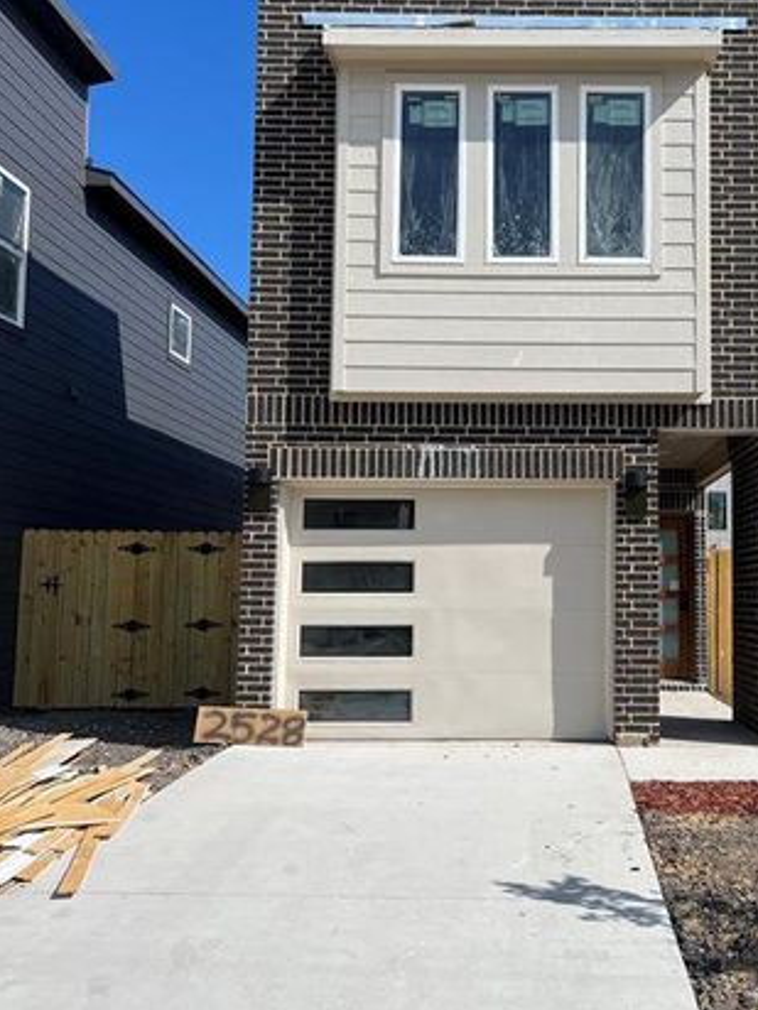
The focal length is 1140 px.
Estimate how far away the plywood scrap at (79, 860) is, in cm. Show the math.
Opposite edges: (94, 831), (61, 898)
True size ≈ 37.5 cm
Size in the image = sqrt((94 - 61)^2 + (898 - 831)^2) = 75 px
Depth = focal length * true size / size in the image = 1140 * 37.5 / 75 = 570.0 cm
